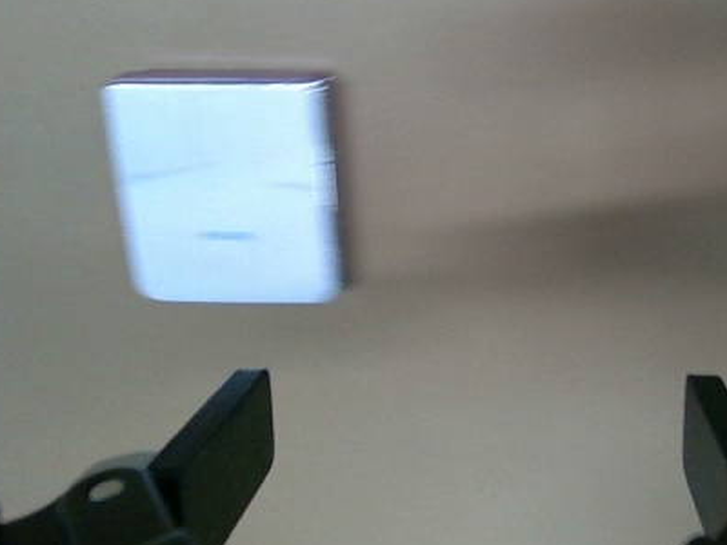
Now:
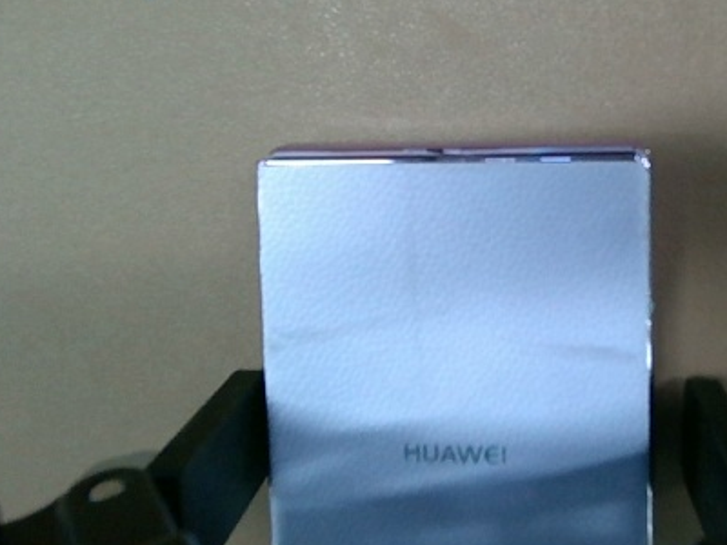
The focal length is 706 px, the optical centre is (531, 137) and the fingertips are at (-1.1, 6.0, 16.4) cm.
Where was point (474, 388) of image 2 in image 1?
[232, 203]
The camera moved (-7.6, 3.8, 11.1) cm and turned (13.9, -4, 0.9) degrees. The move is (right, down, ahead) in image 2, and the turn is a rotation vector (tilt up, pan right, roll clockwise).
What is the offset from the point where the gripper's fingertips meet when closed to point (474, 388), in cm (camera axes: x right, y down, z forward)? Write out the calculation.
Same point in image 1: (232, 203)
Lens distortion: small
Without the rotation = (232, 203) rotated by (-13.9, 4, -0.9) degrees = (277, 384)
Disparity in x = 277 − 474 = -197 px
Pixels from centre = 277 − 531 = -254 px
Depth = (focal length × move right − pixels from centre × move ahead) ÷ disparity = (706 × (-7.6) − (-254) × 11.1) ÷ (-197) = (-5365.6 − (-2819.4)) ÷ (-197) = -2546.2 ÷ (-197) = 12.9 cm
Right of the camera = (x − centre x) × depth ÷ focal length = (474 − 531) × 12.9 ÷ 706 = -1.0 cm
Down from the camera = (y − centre y) × depth ÷ focal length = (388 − 137) × 12.9 ÷ 706 = 4.6 cm
From the fingertips = (right, down, depth) − fingertips = (-1.0, 4.6, 12.9) − (-1.1, 6.0, 16.4) = (0.1, -1.4, -3.5) cm
Between the fingers? maybe
